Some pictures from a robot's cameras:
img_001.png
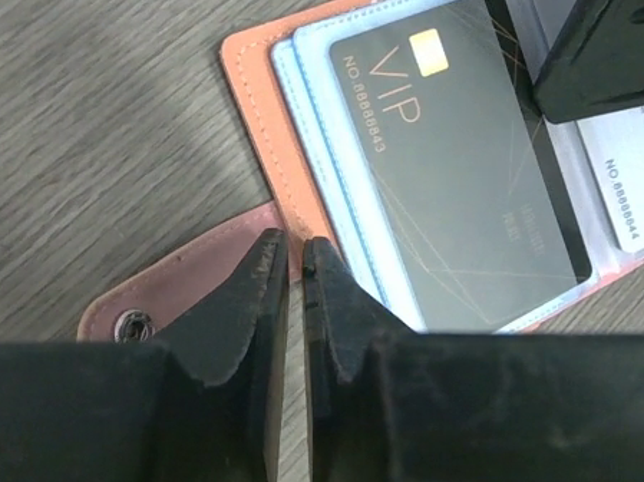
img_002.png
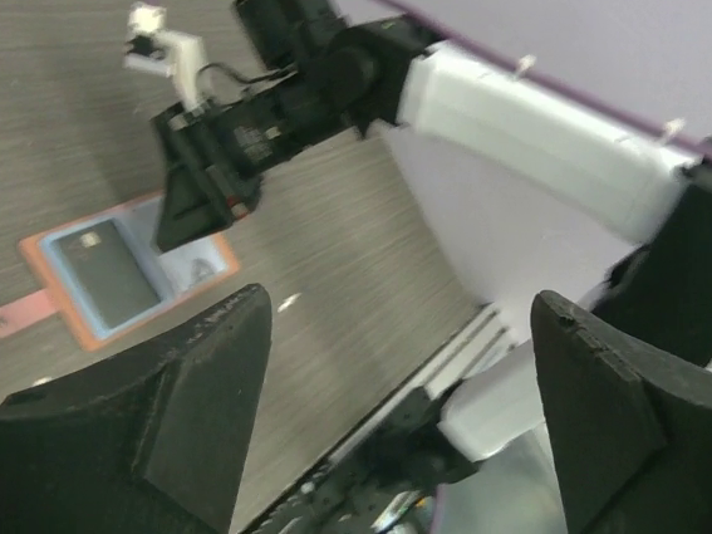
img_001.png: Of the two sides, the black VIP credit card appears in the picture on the right.
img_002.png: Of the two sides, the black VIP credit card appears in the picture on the left.
